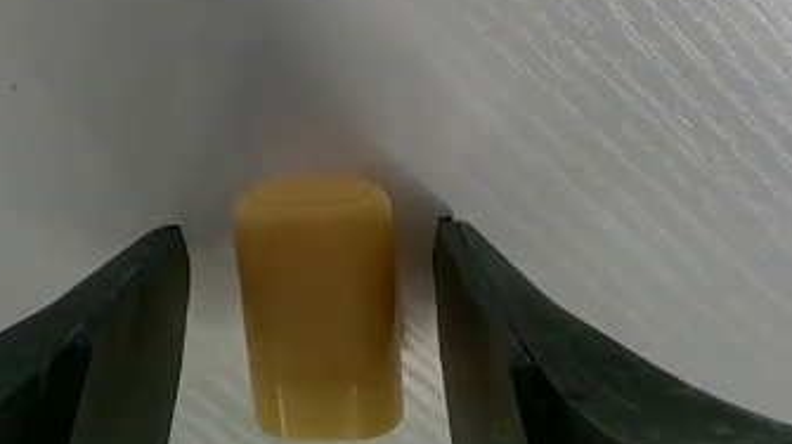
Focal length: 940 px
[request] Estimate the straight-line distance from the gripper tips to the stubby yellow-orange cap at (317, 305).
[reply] Around 17 millimeters.
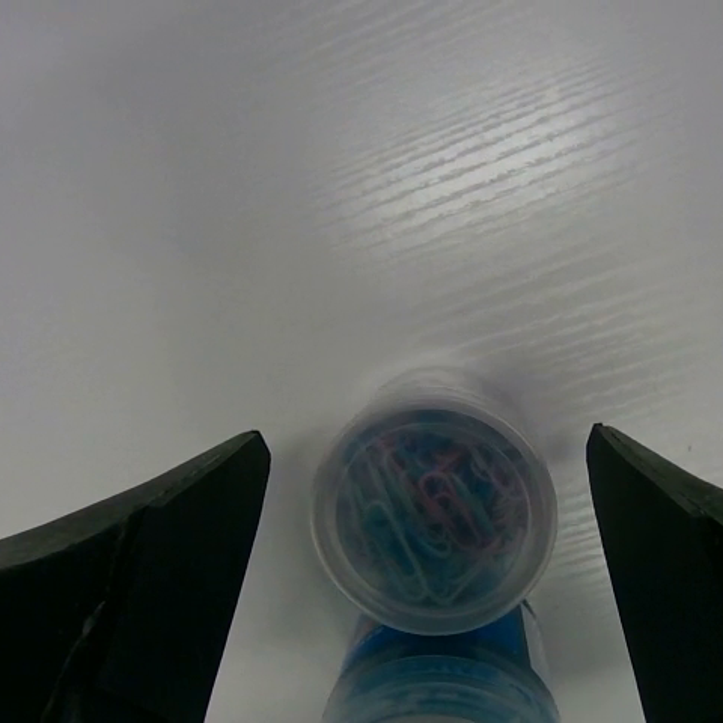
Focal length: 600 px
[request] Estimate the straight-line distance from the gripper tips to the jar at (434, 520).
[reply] Around 19 millimeters.
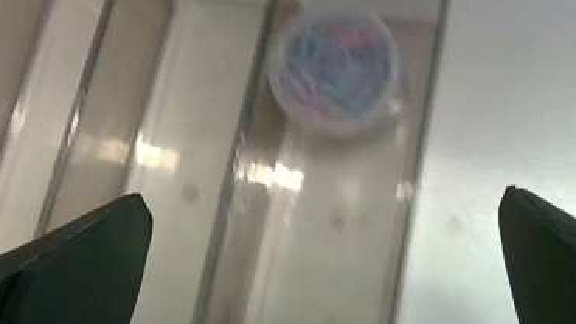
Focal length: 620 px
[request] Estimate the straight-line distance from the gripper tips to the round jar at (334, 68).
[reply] Around 142 millimeters.
